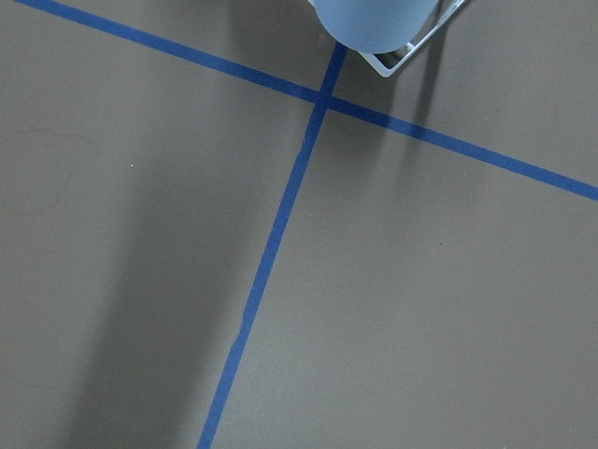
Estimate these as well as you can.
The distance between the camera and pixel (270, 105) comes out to 34.0 centimetres.
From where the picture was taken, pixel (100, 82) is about 33.6 centimetres away.
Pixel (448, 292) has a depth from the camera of 34.6 centimetres.
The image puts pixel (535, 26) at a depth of 34.3 centimetres.
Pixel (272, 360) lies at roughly 34.4 centimetres from the camera.
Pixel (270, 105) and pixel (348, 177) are 8.3 centimetres apart.
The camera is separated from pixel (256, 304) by 34.3 centimetres.
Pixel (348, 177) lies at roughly 34.2 centimetres from the camera.
